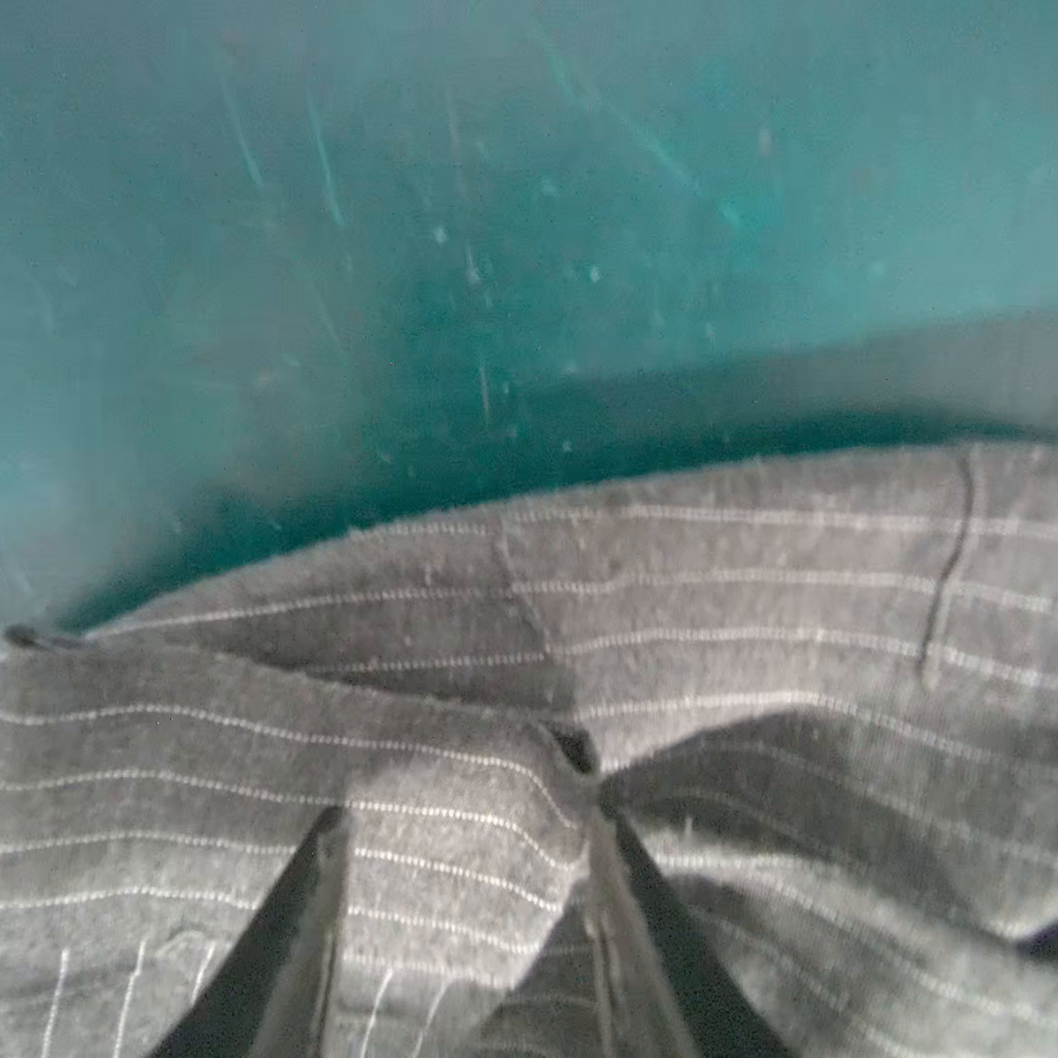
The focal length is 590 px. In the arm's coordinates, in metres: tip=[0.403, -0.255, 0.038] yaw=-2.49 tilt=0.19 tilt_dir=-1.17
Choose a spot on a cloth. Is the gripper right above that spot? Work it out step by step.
Cloth: at (936, 685)
Going straight down, the gripper lands at: (462, 823)
Gap right in the image ≈ 0.084 m
Gap up in the image ≈ 0.020 m
Image right, in the arm's axes = (cos(yaw), sin(yaw)) = (cos(-2.49), sin(-2.49)) = (-0.795, -0.606)
Image up, in the arm's axes = (-sin(yaw), cos(yaw)) = (0.606, -0.795)
Move = gap right * image right + gap up * image up = 0.084 * (-0.795, -0.606) + 0.020 * (0.606, -0.795) = (-0.055, -0.067) m
Target = tip + move = (0.403, -0.255) + (-0.055, -0.067) = (0.348, -0.322) m
Distance to move = sqrt((-0.055)^2 + (-0.067)^2) = 0.087 m
Lined up (within 0.02 m)? 0.087 >= 0.02, so no
